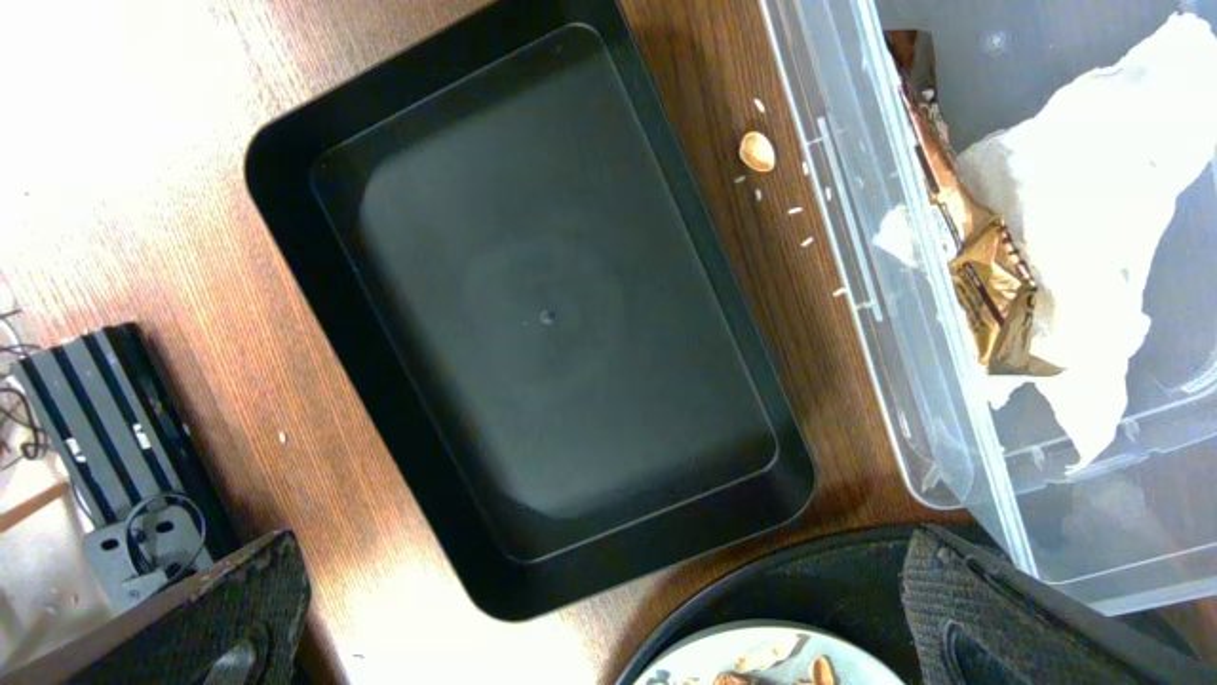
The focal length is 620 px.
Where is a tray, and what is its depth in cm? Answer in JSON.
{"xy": [476, 191], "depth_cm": 31.4}
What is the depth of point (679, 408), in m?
0.33
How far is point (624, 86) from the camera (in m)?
0.30
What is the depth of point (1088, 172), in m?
0.27
